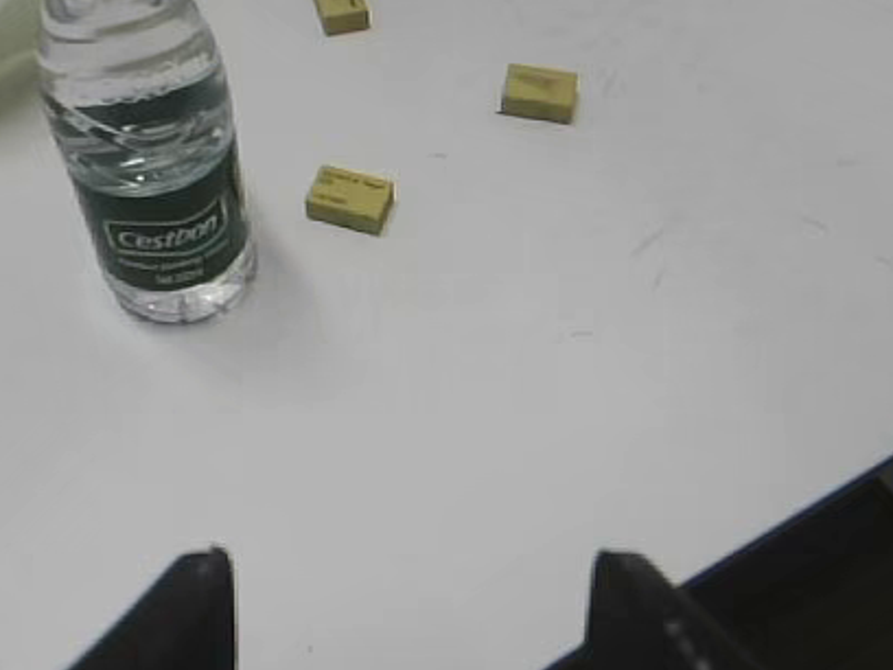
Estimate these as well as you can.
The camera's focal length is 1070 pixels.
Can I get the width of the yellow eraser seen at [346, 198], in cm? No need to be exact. 2
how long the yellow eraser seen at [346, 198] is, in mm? 33
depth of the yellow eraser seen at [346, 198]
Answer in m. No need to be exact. 0.44
